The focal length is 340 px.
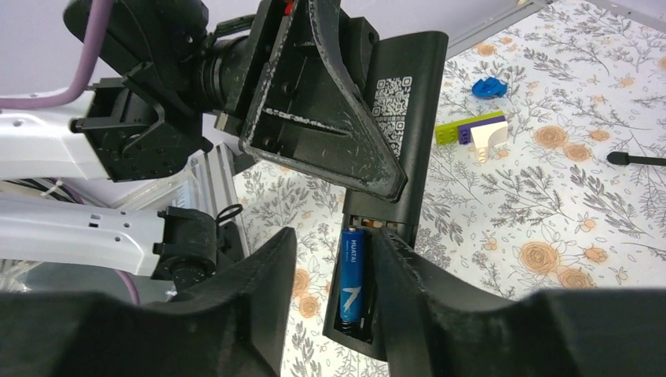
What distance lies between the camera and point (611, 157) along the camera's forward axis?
41.3 cm

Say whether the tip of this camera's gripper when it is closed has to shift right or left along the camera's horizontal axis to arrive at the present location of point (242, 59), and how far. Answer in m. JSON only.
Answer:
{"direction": "left", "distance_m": 0.050}

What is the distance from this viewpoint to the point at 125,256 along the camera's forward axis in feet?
1.179

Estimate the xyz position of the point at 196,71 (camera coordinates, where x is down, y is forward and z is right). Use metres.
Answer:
(-0.079, 0.221, -0.091)

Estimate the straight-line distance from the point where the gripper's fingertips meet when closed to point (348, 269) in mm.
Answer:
18

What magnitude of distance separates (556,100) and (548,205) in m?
0.182

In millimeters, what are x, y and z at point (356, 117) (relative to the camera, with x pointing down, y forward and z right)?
(-35, 158, 9)

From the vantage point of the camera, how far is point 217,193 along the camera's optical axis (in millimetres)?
619

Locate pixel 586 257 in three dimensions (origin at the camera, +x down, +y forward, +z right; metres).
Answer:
(0.071, 0.368, 0.274)

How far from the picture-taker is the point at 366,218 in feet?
0.515

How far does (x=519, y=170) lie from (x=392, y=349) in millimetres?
431

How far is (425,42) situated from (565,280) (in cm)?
33.7

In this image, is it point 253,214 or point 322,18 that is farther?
point 253,214

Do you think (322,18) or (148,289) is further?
(148,289)

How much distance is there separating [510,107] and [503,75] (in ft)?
0.244

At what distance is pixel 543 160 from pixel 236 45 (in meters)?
0.417

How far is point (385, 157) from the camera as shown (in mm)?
146

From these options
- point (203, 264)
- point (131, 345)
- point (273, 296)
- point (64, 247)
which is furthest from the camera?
point (203, 264)

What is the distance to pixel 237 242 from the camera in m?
0.533

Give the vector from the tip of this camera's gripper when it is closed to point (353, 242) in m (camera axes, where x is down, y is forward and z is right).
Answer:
(0.004, 0.002, 0.009)

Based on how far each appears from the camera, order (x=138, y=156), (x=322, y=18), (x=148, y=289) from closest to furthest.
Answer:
(x=322, y=18) < (x=138, y=156) < (x=148, y=289)

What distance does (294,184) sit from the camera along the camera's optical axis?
0.570 m

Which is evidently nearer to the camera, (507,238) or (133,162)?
(133,162)

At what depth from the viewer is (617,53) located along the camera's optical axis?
50.5 cm

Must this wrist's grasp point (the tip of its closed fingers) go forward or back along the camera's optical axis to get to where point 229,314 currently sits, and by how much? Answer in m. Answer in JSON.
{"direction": "back", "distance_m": 0.091}

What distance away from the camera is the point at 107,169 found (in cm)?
26.3

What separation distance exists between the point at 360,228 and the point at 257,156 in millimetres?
63
